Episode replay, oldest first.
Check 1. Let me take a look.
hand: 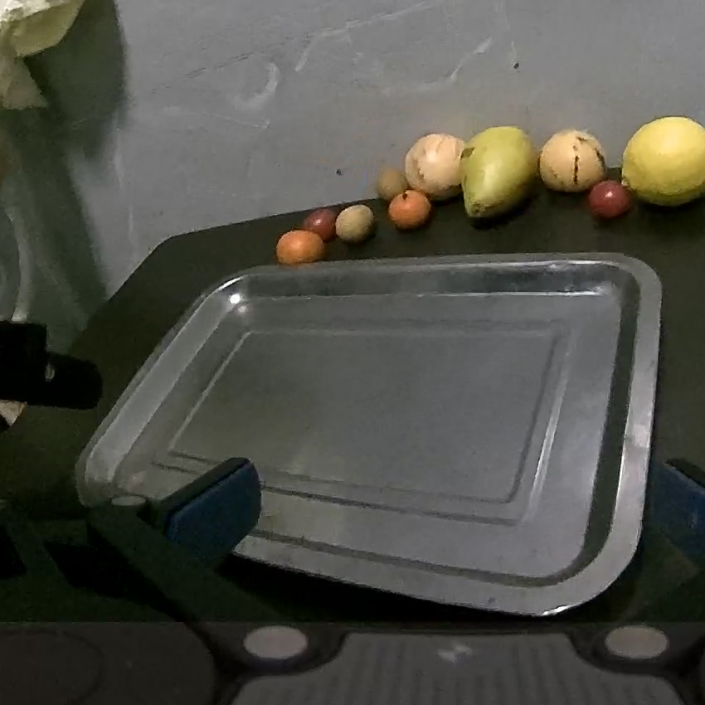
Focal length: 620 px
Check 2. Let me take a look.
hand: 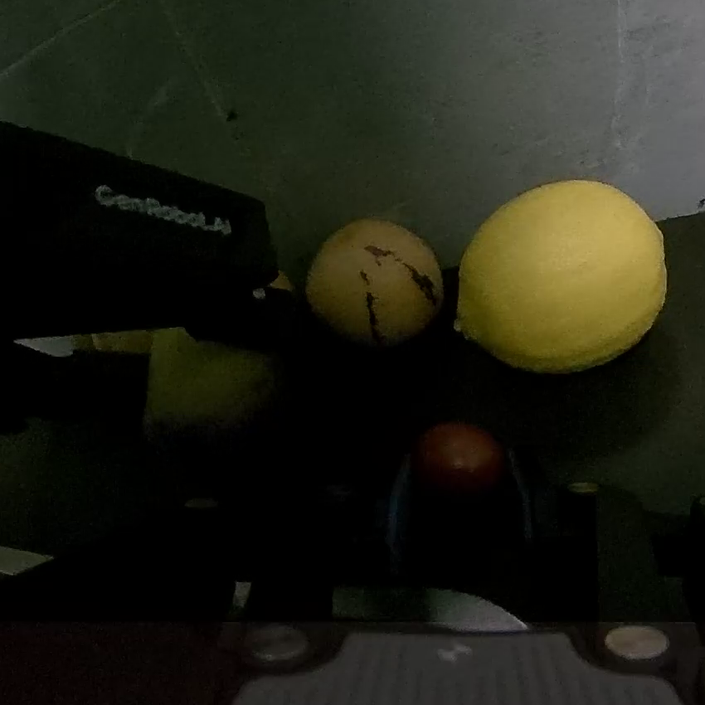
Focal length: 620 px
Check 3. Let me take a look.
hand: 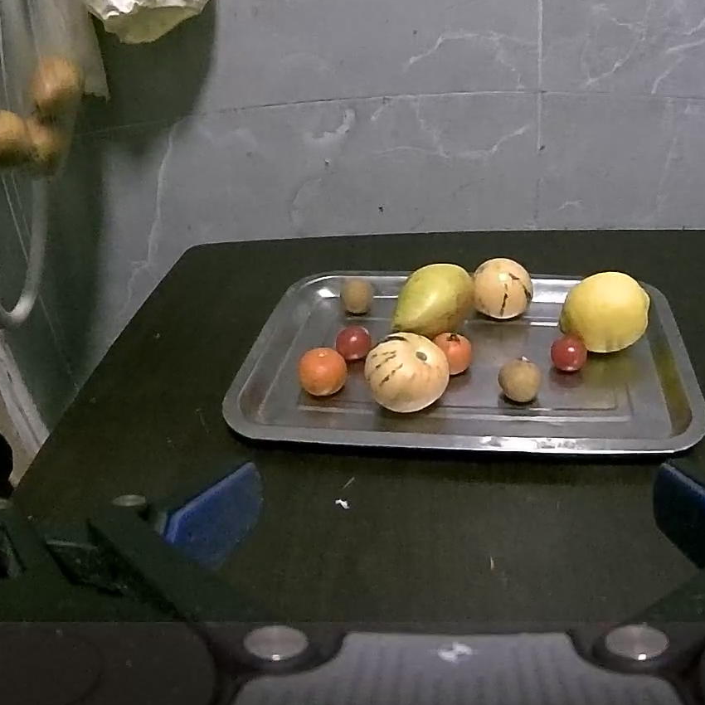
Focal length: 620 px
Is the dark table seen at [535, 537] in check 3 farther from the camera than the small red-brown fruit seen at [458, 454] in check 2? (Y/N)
Y.

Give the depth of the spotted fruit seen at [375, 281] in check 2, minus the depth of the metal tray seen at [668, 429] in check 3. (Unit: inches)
-7.0

